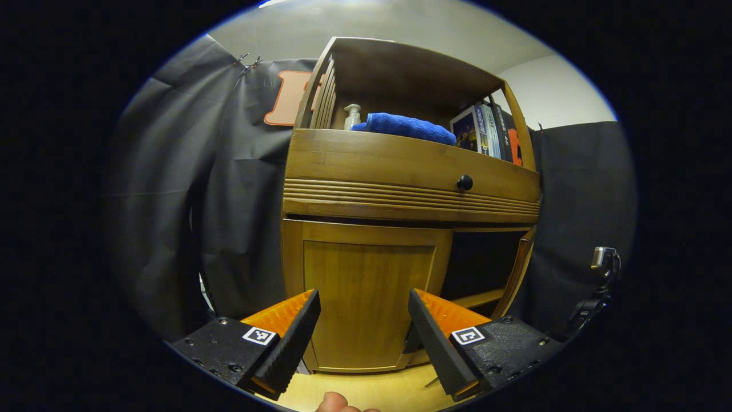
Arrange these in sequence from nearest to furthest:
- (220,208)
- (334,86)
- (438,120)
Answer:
1. (220,208)
2. (334,86)
3. (438,120)

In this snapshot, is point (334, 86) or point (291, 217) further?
point (334, 86)

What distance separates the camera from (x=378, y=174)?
0.834 ft

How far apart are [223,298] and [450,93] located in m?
1.216

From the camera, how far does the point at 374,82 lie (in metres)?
0.520

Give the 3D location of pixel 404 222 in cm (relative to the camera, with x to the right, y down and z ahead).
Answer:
(5.7, 2.3, 26.4)

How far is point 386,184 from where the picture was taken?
255 millimetres

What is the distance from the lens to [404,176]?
10.17 inches

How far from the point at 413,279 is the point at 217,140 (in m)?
0.719

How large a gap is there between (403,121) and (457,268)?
34.0 centimetres

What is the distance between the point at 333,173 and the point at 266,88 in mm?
686

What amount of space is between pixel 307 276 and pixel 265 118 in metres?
0.651

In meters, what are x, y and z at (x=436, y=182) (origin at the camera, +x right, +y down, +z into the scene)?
(0.109, -0.045, 0.263)

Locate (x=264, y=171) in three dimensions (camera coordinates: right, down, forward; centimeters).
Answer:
(-33.8, -14.1, 53.4)

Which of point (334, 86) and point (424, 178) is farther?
point (334, 86)

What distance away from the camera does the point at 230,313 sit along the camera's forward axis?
1.506 ft

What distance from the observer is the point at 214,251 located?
0.418 metres

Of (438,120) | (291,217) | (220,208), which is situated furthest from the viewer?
(438,120)

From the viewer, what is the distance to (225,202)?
46.1cm

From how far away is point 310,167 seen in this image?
0.242 metres

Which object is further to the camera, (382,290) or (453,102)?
(453,102)

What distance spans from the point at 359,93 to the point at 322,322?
2.728ft

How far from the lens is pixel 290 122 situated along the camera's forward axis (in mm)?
565
